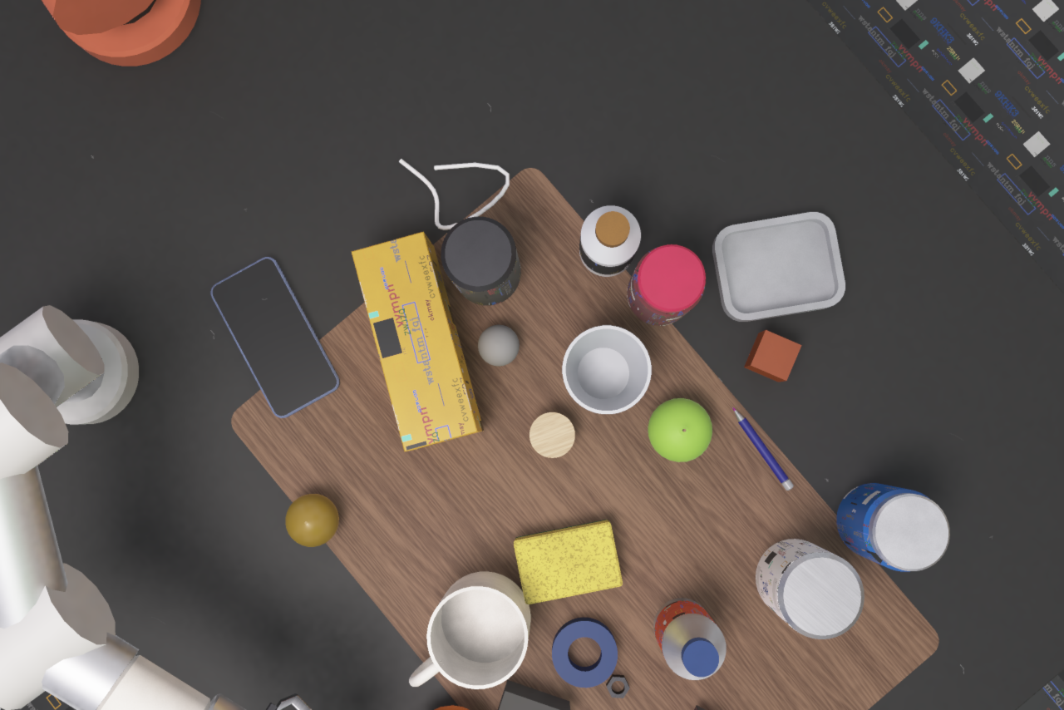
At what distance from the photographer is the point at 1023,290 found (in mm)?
1021

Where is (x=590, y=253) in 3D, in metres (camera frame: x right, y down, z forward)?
(0.053, -0.091, 0.951)

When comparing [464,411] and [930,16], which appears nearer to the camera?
[464,411]

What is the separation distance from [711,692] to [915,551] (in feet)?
0.804

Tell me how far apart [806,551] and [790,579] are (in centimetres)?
3.3

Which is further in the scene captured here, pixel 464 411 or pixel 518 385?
pixel 518 385

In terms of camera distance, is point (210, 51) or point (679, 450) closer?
point (679, 450)

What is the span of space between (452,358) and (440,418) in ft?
0.180

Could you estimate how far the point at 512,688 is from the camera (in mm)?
983

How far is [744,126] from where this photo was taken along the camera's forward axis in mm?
1037

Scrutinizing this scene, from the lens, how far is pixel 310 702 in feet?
3.325

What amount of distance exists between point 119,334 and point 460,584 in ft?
1.354

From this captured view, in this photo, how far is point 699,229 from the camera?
1.032 meters

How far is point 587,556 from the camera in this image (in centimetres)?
98.4

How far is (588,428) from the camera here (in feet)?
3.355

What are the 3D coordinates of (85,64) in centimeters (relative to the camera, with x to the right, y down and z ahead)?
(-44.9, -29.2, 105.8)

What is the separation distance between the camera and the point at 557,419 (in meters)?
0.992

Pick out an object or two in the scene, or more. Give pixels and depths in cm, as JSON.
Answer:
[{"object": "jar", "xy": [666, 284], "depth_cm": 91.1}, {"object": "phone", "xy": [275, 337], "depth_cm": 102.7}]
